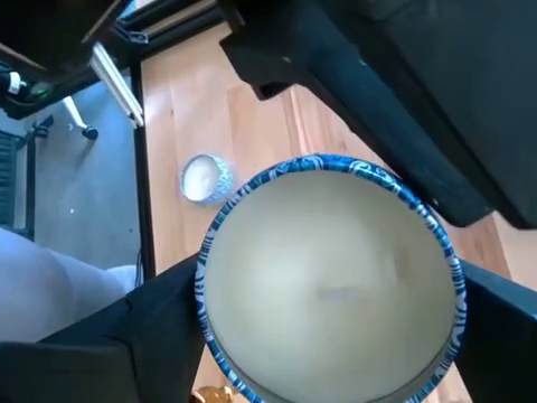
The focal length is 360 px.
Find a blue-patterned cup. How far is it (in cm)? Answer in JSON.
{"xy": [329, 283], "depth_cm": 9.1}
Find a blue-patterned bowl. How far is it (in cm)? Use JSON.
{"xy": [418, 386], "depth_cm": 8.3}
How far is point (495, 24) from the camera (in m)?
0.051
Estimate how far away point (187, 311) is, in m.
0.081
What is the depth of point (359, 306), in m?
0.091
